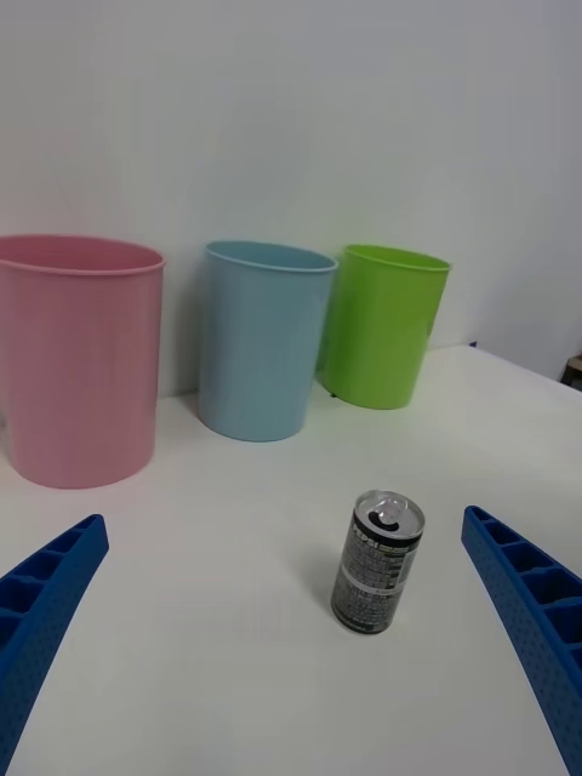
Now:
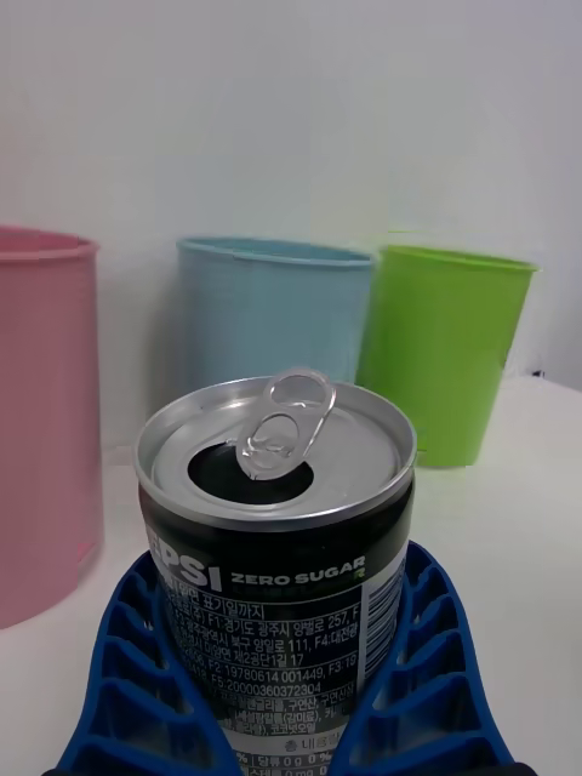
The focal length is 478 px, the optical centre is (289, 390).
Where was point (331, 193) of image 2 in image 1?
[308, 208]
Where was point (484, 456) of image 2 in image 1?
[415, 403]
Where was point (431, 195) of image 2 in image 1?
[383, 207]
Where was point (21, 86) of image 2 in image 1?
[105, 148]
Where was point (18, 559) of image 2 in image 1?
[116, 446]
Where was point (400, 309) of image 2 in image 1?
[355, 295]
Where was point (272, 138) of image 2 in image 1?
[266, 172]
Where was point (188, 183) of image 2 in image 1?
[207, 205]
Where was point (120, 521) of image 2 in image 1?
[161, 436]
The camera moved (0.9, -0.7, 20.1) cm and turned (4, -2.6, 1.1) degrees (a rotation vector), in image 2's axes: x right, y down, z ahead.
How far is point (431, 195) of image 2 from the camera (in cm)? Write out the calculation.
Match in image 1: (383, 207)
Lens distortion: small
Corrected for the turn = (383, 207) rotated by (-4, 2.6, -1.1) degrees = (400, 241)
Shift in y = 241 - 195 = 46 px
Pixels from centre = 241 - 390 = -149 px
Depth = (focal length × move down - pixels from centre × move ahead) / shift = (478 × (-0.7) - (-149) × 20.1) / 46 = (-334.6 - (-2994.9)) / 46 = 2660.3 / 46 = 57.8 cm
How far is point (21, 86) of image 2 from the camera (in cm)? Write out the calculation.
Match in image 1: (105, 148)
Lens distortion: small
Corrected for the turn = (105, 148) rotated by (-4, 2.6, -1.1) degrees = (131, 195)
Shift in x = 131 - 21 = 110 px
Pixels from centre = 131 - 289 = -158 px
Depth = (focal length × move right - pixels from centre × move ahead) / shift = (478 × 0.9 - (-158) × 20.1) / 110 = (430.2 - (-3175.8)) / 110 = 3606 / 110 = 32.8 cm
